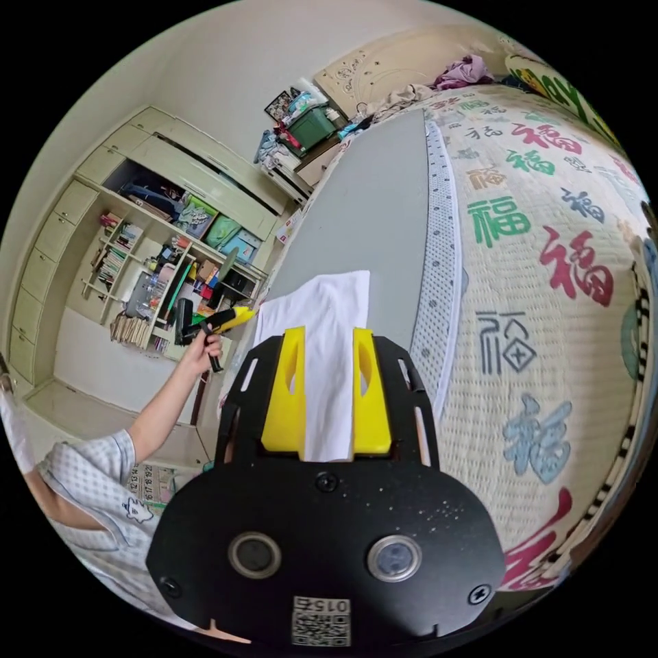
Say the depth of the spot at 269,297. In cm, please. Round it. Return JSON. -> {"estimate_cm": 62}
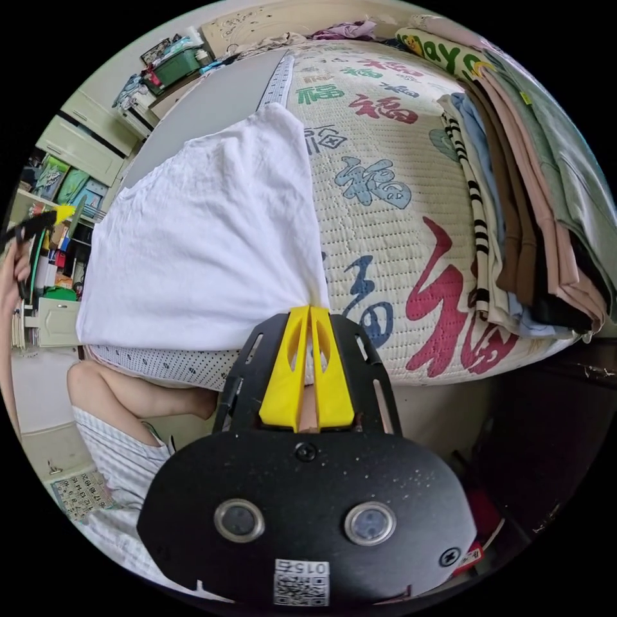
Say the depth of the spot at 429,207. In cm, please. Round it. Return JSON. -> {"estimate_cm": 18}
